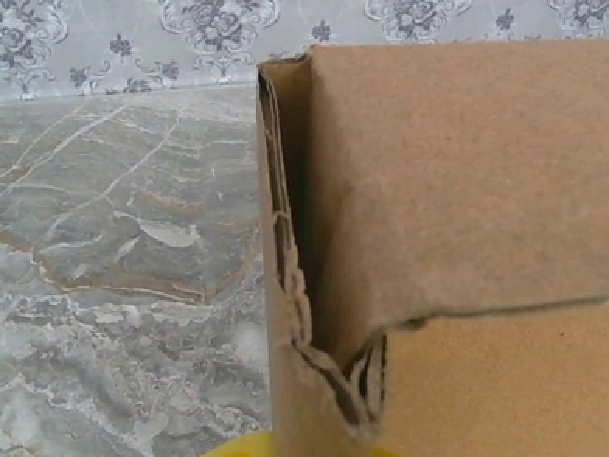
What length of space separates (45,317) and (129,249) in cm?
4.7

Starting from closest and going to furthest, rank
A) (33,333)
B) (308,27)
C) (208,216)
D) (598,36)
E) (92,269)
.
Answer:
(33,333) → (92,269) → (208,216) → (308,27) → (598,36)

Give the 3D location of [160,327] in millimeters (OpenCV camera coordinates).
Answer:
(-59, 41, 249)

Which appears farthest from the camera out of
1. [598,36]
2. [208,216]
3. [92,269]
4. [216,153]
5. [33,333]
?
[598,36]

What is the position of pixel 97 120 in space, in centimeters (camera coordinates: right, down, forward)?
(-11.1, -5.8, 32.5)

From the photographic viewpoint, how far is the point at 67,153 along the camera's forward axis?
309 millimetres

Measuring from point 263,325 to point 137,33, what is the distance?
0.188 metres

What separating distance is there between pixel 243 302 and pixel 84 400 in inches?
2.89

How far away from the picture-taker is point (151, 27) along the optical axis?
337mm

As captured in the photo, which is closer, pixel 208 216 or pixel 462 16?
pixel 208 216

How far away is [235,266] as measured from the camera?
0.271m

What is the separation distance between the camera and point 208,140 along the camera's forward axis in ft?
1.051

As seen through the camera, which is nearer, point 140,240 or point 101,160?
point 140,240

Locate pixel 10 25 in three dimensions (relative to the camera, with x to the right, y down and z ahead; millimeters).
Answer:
(-156, -107, 320)

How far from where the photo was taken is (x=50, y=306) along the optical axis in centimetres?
25.2

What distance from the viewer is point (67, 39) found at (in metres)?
0.333

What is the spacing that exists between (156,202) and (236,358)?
9.2 centimetres

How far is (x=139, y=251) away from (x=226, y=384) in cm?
7.7

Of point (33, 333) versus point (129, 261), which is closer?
point (33, 333)

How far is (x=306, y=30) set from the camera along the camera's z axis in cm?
35.9

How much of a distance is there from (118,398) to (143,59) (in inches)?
8.07

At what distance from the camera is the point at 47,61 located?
34.0cm

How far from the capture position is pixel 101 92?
36.3cm
